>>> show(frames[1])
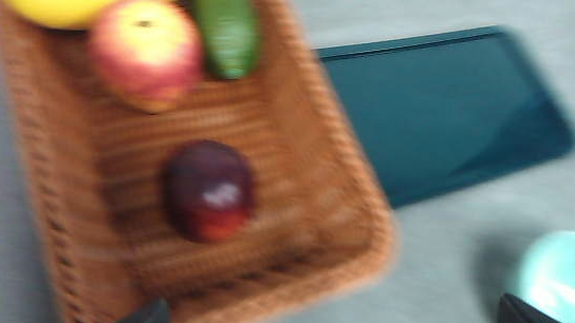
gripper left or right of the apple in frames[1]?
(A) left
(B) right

B

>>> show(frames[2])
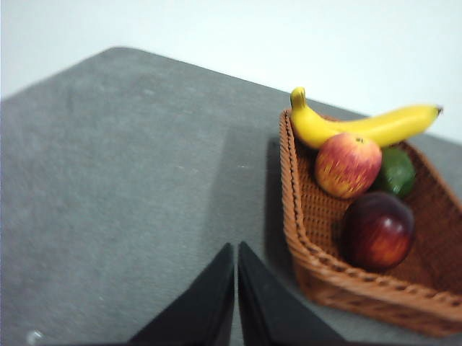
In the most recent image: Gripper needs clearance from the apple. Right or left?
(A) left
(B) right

A

